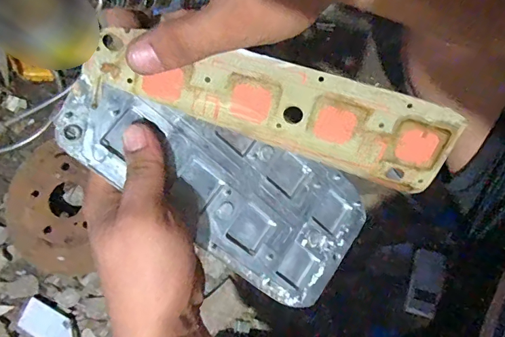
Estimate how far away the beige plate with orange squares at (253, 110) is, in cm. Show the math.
Edge pixels: (97, 49), (447, 157)
Real size ≈ 20.0 cm
Size in the image = √((447 − 97)² + (157 − 49)²) = 366 px
Focal length ≈ 410 px
Distance from the camera = focal length × real size / size in the image = 410 × 20.0 / 366 = 22.4 cm
